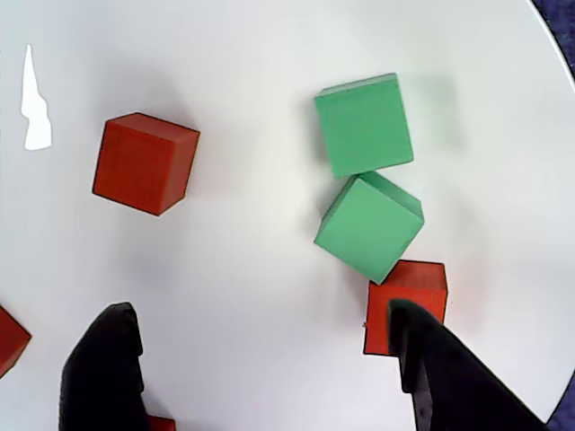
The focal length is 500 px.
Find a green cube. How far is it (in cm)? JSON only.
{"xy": [374, 219], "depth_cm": 13.2}
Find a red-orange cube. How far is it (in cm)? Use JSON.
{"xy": [146, 152], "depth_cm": 12.7}
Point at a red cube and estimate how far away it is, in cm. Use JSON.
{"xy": [14, 337], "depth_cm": 15.8}
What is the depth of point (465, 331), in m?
0.159
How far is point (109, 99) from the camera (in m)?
0.143
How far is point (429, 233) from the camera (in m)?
0.151
